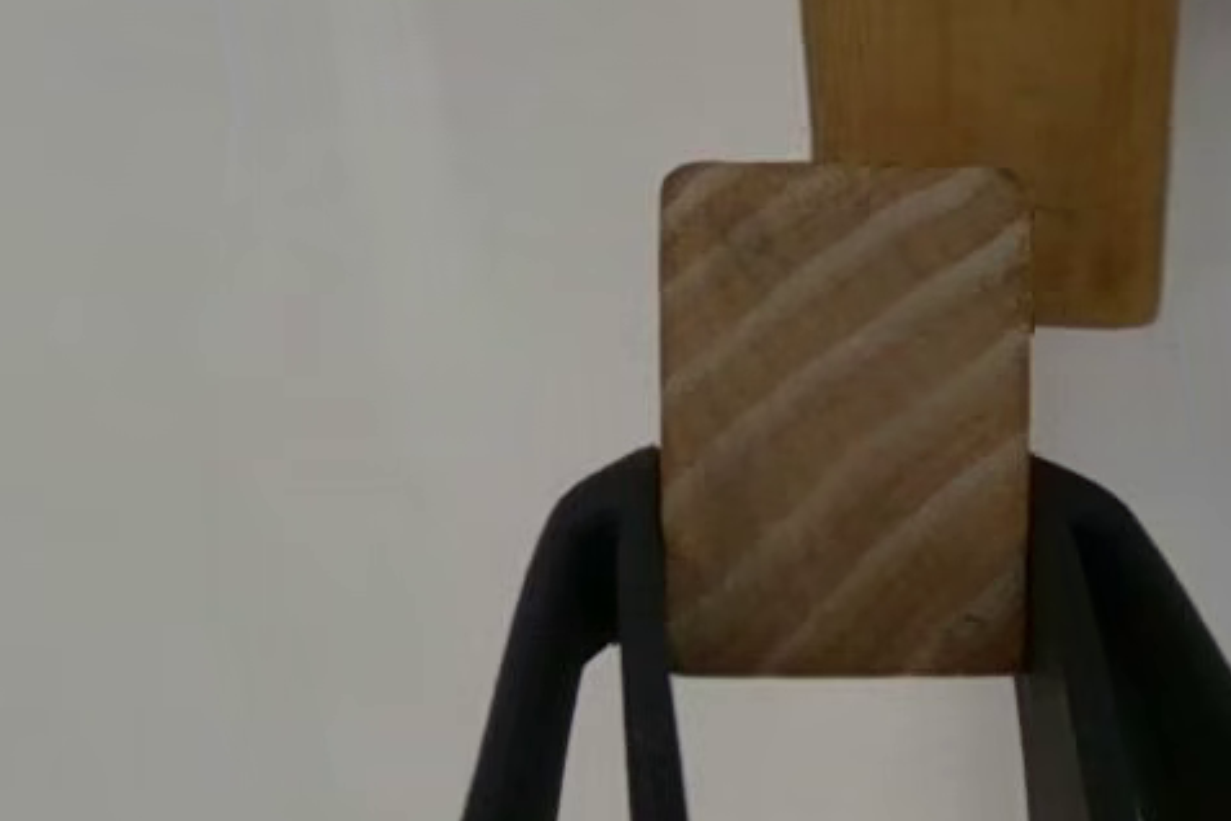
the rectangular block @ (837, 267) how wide 2.4 cm
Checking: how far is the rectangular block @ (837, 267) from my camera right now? 11.1 cm
